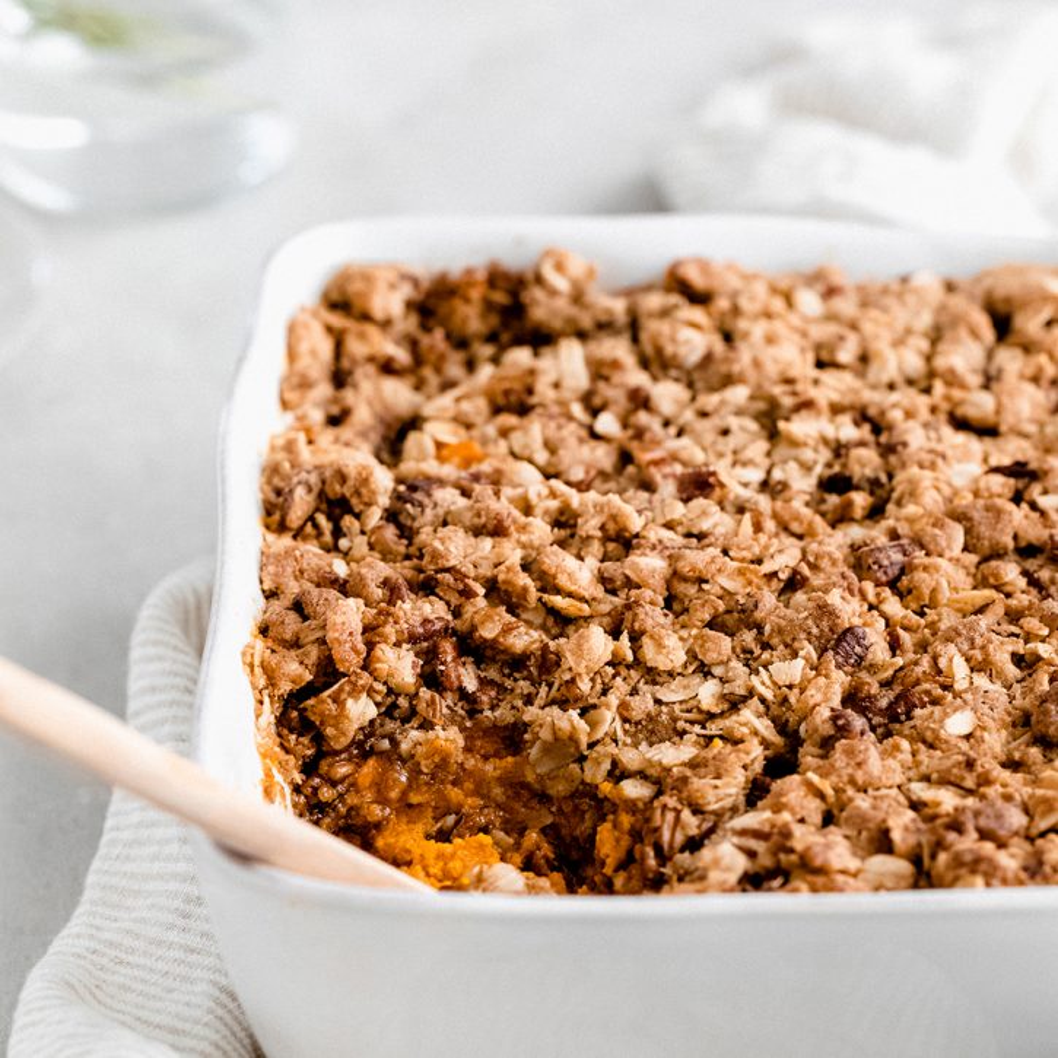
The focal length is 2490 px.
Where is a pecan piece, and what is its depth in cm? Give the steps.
Location: (885, 561)
Opposite edges: (857, 571), (920, 547)
Apparent span = sqrt((920 - 857)^2 + (571 - 547)^2) = 67 px
True span: about 1.5 cm
Distance from the camera = focal length * true span / apparent span = 2490 * 1.5 / 67 = 55.7 cm
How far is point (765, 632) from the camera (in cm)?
54.4
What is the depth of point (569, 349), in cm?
62.2
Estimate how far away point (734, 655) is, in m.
0.542
